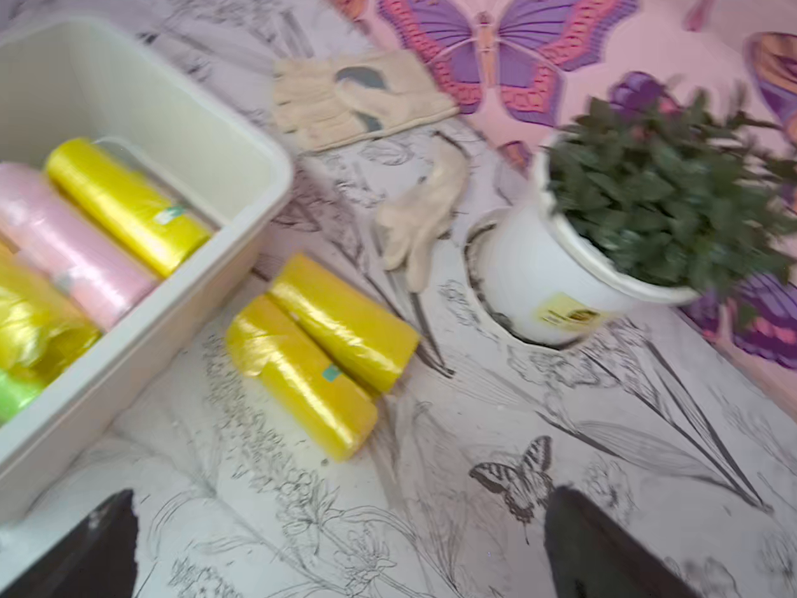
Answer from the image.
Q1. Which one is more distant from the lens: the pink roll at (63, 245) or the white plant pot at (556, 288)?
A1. The white plant pot.

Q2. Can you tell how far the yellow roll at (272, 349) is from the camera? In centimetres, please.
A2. 32.9 centimetres.

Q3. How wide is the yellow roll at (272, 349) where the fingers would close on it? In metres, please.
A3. 0.048 metres.

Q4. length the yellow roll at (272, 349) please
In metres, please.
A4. 0.131 metres.

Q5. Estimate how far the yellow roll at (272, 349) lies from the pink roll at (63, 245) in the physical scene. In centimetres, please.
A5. 15.7 centimetres.

